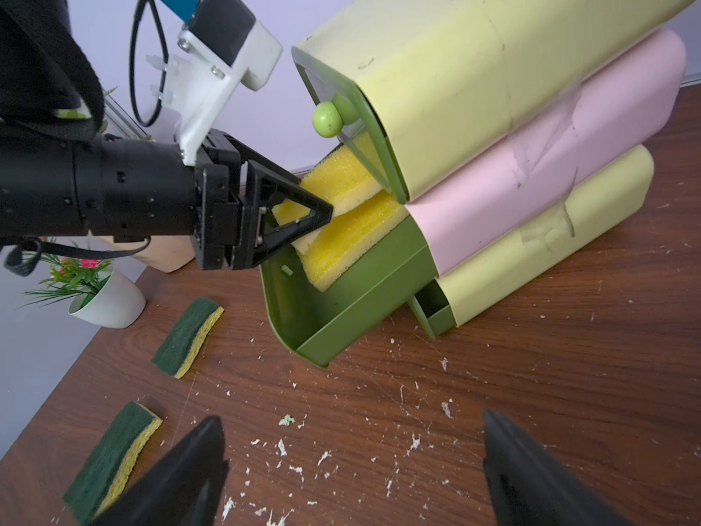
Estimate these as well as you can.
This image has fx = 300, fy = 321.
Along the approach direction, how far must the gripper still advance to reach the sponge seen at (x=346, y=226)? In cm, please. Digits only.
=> 20.7
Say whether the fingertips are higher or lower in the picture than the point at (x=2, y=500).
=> higher
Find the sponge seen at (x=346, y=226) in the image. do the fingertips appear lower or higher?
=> lower
